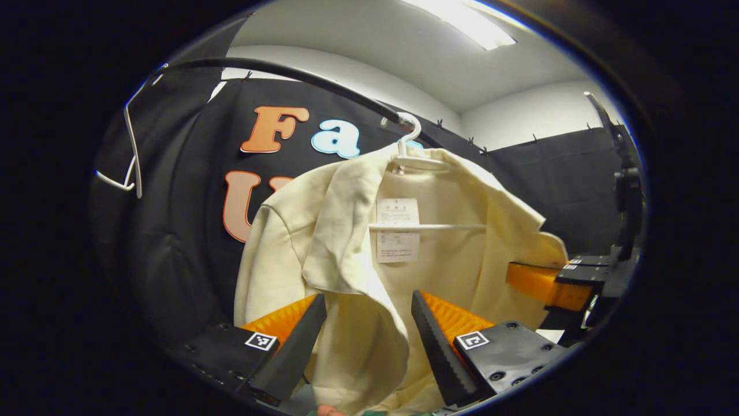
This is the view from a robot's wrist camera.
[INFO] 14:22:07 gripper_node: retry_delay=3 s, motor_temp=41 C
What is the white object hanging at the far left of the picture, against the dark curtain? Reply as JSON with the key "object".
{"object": "clothes hanger"}
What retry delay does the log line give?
3 s
Tell me the distance from the viewpoint to the cream jacket at pixel (x=369, y=260). Use a full sentence.
Along the camera's viewing axis, the cream jacket at pixel (x=369, y=260) is 0.189 m out.
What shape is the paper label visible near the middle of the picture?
The label is rectangular.
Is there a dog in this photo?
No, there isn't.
